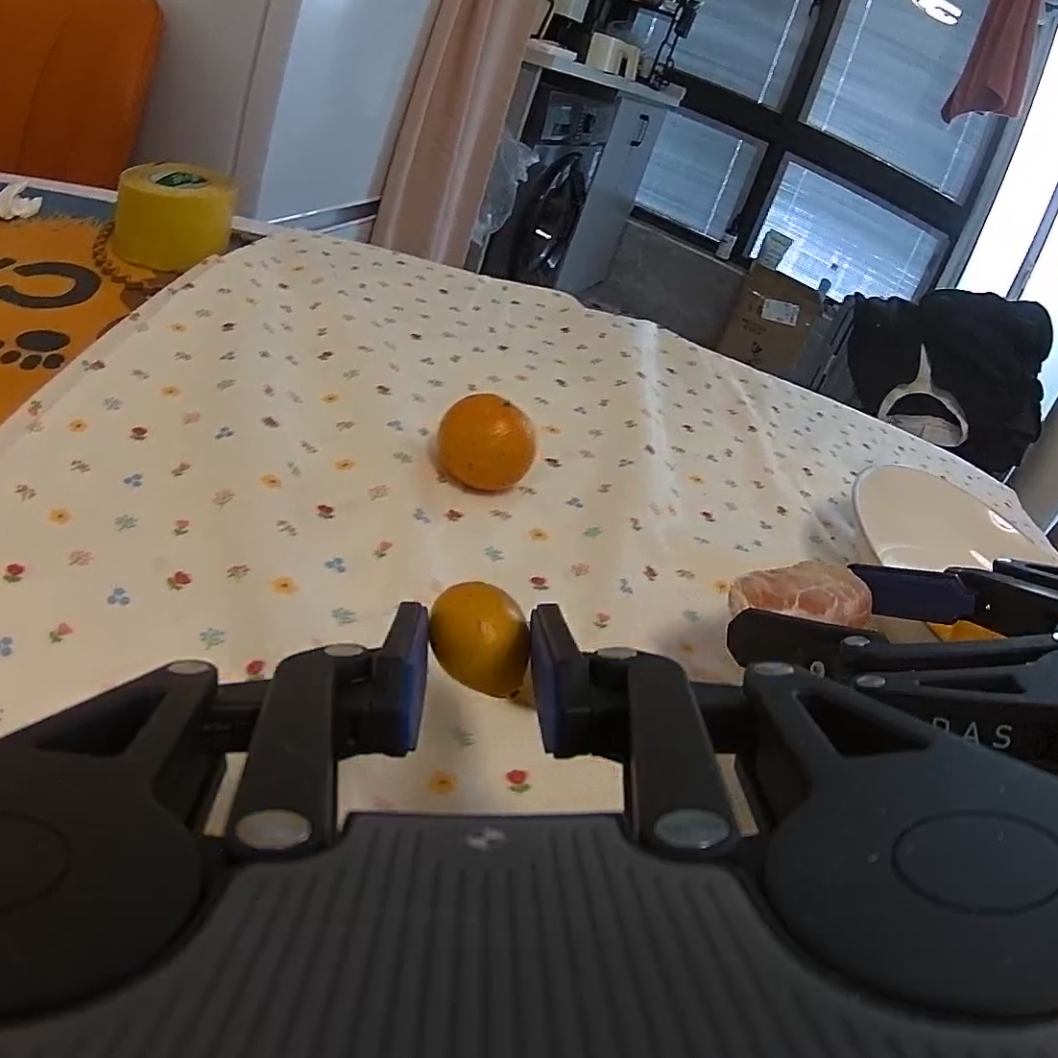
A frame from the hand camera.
Straight-line distance, the small yellow-brown round fruit near (477, 626) to the small orange fruit near (488, 444): 6 inches.
As for the small yellow-brown round fruit near (477, 626) and the small orange fruit near (488, 444), the farther away is the small orange fruit.
The depth at the white plate near (914, 518) is 15 inches.
